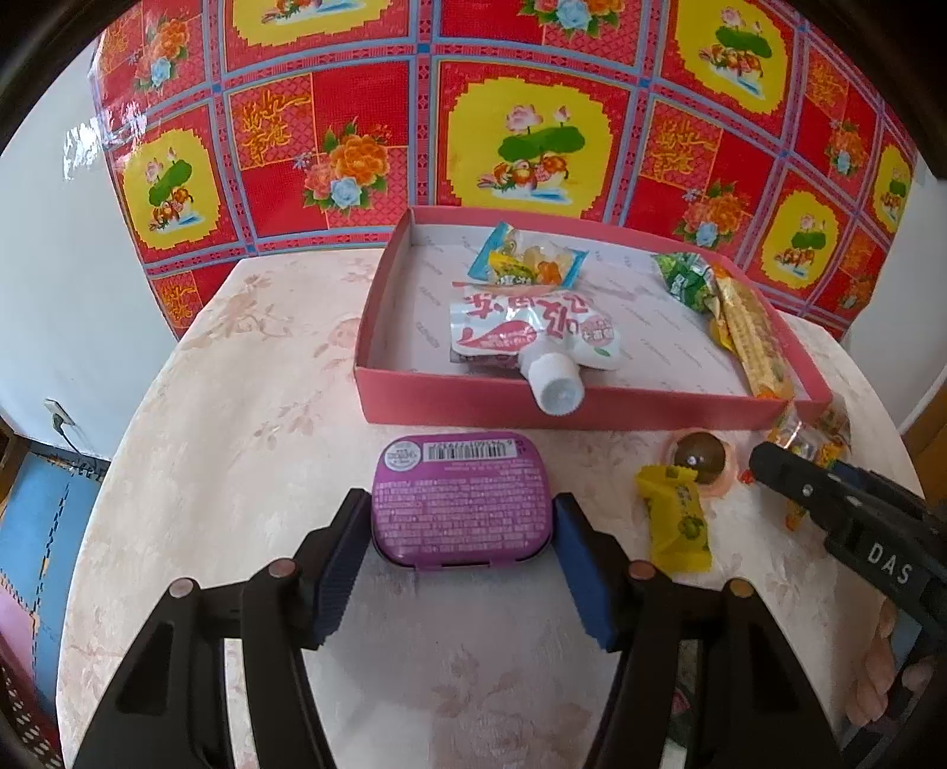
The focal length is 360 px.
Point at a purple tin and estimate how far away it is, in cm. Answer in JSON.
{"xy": [458, 497], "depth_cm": 11.0}
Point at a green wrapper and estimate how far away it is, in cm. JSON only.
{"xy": [688, 276], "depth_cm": 21.2}
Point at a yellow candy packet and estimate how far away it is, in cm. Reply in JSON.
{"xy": [669, 492], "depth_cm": 11.5}
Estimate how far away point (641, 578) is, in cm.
7.0
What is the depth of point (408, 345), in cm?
18.0
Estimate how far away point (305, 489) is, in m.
0.129
